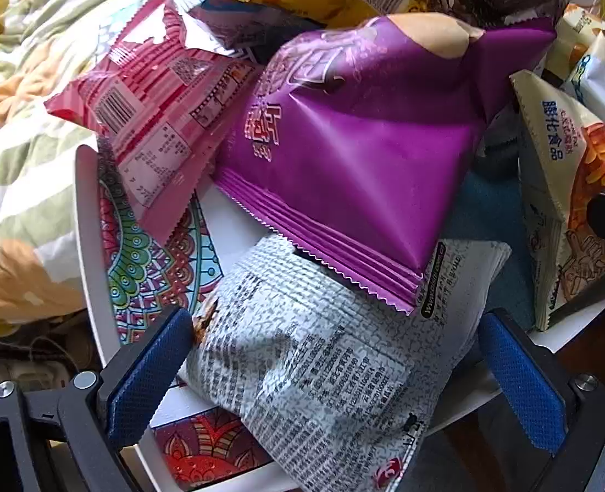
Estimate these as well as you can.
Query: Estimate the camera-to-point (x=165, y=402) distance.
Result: About 13.2 cm.
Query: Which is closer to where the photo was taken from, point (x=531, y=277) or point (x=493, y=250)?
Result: That would be point (x=493, y=250).
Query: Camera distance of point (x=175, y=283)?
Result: Its depth is about 15.8 cm.
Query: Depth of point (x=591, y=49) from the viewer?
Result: Its depth is about 10.1 cm.
